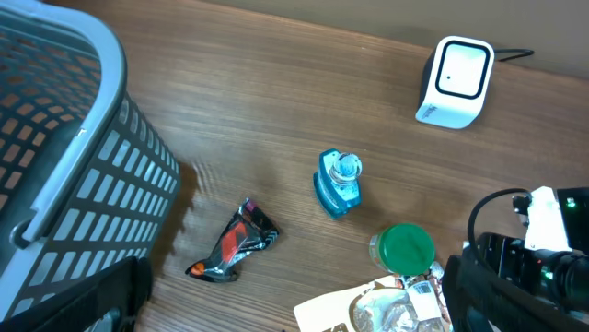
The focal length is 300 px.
(1) Estimate how much forward motion is left before the fingertips draw even with the small blue bottle.
A: 22.7 cm
B: 32.6 cm
Solution: A
(2) I need to know whether the round green lid is less than 20 cm from the hand's fingertips.
A: Yes
B: No
Solution: B
(3) Is the small blue bottle left or right of the gripper, and by how much?
A: 4.7 cm to the right
B: 4.7 cm to the left
Solution: A
